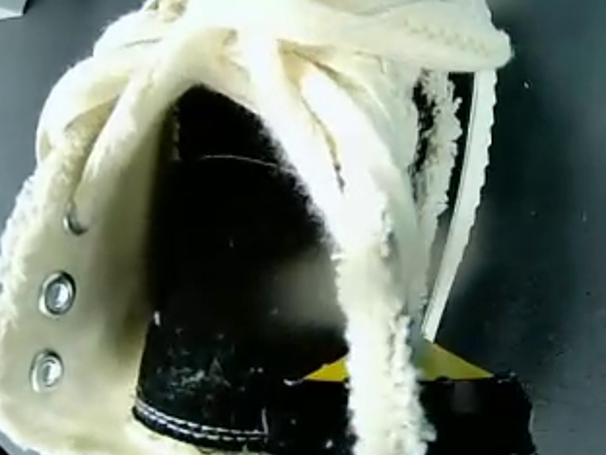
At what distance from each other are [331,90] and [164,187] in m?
0.057

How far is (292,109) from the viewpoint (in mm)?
77

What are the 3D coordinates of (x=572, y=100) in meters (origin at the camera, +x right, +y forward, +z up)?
(0.088, 0.110, 0.042)

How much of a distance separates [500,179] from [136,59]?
113 millimetres

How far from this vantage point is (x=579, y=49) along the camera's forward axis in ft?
0.349

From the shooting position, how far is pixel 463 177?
0.106 metres

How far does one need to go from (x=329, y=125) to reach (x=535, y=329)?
10.6cm

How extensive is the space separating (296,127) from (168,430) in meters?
0.077

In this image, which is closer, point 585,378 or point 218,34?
point 218,34

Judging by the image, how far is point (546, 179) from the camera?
0.117 m

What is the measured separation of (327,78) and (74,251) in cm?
7.0

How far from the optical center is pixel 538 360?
0.125m

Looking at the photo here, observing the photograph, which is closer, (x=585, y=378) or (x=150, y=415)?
(x=150, y=415)

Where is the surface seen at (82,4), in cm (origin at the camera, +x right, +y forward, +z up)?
(-12.5, 17.1, 10.9)

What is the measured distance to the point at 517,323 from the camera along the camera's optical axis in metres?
0.126

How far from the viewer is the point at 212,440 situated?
3.38 inches

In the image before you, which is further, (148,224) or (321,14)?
(148,224)

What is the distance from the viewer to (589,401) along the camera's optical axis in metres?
0.121

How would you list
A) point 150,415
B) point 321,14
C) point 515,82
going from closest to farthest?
1. point 321,14
2. point 150,415
3. point 515,82

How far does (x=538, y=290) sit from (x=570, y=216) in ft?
0.092

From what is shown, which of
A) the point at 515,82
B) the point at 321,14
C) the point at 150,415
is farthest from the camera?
the point at 515,82

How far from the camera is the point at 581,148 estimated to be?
0.365 feet

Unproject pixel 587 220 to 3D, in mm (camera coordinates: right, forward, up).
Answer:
(95, 114, 1)
